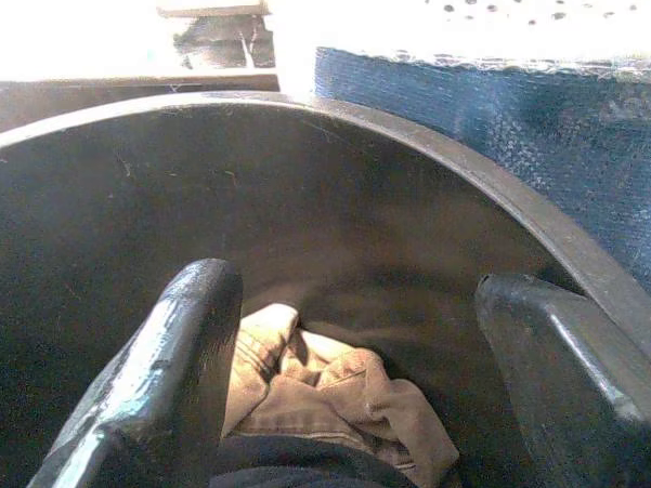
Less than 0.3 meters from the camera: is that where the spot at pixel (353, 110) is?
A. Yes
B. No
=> A. Yes
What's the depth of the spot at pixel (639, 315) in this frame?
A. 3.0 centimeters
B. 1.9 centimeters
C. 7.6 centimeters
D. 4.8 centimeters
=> C. 7.6 centimeters
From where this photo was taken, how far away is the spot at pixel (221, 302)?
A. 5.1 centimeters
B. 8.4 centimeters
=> B. 8.4 centimeters
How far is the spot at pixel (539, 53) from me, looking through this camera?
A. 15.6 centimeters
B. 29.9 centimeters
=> A. 15.6 centimeters
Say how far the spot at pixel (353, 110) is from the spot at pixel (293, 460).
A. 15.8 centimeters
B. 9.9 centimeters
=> A. 15.8 centimeters
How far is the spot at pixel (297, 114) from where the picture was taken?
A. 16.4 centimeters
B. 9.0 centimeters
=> A. 16.4 centimeters
